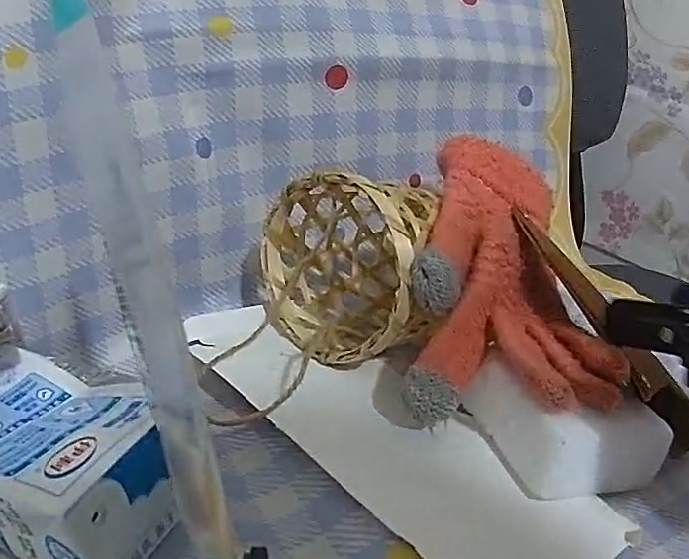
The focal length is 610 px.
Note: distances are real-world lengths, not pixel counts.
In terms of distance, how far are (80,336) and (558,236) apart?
36.1cm

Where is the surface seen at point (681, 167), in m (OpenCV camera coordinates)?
(0.348, -0.134, 0.558)

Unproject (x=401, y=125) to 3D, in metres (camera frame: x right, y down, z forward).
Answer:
(0.038, -0.099, 0.381)

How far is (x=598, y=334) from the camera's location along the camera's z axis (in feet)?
0.82

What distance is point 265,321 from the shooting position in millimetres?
309

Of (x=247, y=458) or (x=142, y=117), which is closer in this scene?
(x=247, y=458)

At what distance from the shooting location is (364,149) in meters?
0.37

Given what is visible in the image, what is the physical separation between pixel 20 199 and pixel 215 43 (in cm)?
12.7

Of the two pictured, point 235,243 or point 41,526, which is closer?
point 41,526

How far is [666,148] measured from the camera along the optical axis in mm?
563

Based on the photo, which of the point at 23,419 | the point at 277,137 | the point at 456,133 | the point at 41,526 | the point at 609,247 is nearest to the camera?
the point at 41,526

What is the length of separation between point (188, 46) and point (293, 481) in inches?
8.61

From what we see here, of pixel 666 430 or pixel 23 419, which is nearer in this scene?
pixel 23 419

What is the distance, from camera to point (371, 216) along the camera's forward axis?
256mm

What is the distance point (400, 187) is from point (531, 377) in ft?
0.39

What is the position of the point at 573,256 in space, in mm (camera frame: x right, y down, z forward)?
(185, -26, 472)

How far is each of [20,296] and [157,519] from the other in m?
0.15

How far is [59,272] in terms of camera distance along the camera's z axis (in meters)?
0.28

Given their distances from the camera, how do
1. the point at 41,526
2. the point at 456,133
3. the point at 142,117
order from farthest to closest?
the point at 456,133, the point at 142,117, the point at 41,526

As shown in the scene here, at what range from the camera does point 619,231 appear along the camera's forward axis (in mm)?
626

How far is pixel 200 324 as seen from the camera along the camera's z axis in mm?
298

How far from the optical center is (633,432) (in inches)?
8.76

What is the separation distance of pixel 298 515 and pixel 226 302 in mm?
172
